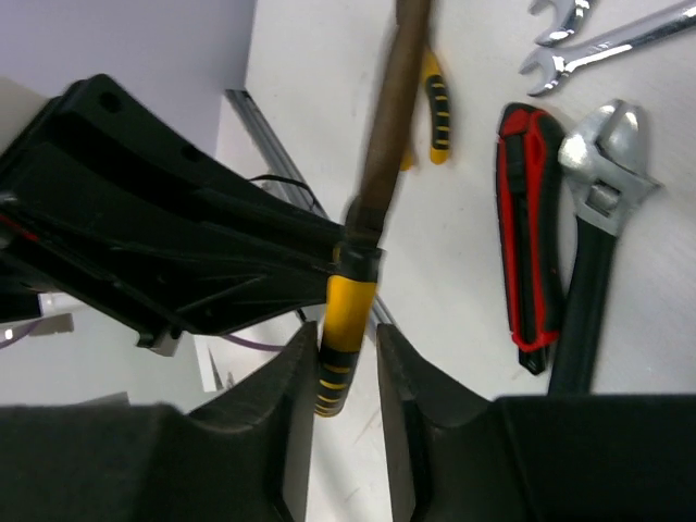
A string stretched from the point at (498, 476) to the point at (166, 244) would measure 13.8 centimetres.
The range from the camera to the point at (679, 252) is 19.6 centimetres.
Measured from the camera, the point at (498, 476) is 3.8 centimetres away.
